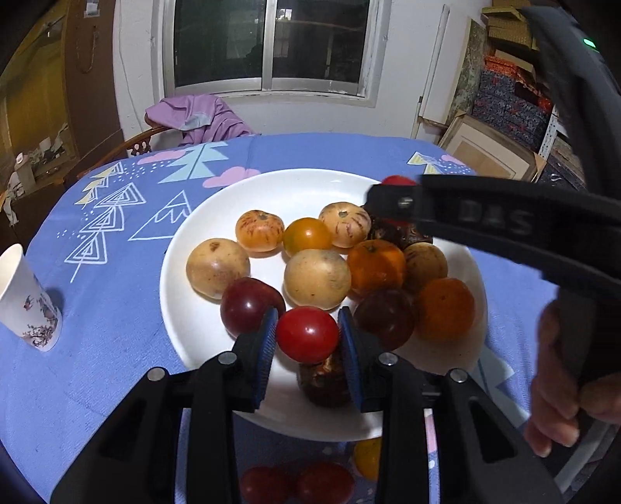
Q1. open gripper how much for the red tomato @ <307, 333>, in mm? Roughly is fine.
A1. around 28 mm

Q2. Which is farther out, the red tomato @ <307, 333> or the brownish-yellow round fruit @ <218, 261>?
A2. the brownish-yellow round fruit

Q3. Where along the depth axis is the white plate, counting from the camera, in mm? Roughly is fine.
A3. around 245 mm

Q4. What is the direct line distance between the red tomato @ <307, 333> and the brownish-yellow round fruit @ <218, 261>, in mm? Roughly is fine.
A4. around 77 mm

